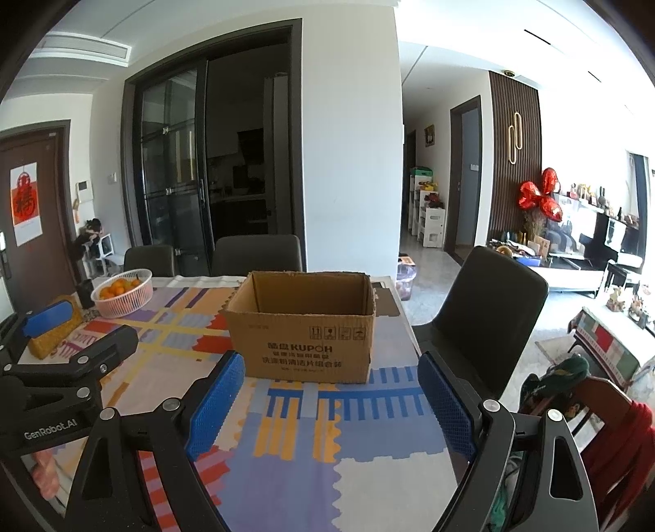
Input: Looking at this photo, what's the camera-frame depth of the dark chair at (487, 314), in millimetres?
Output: Roughly 674mm.
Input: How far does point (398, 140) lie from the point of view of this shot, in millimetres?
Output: Roughly 1286mm.
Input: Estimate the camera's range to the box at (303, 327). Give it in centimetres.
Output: Roughly 36cm.
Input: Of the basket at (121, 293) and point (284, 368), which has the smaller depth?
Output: Point (284, 368).
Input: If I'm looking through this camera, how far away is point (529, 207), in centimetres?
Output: Roughly 189cm.
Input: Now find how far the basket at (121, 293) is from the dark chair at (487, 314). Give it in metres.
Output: Roughly 1.15m.
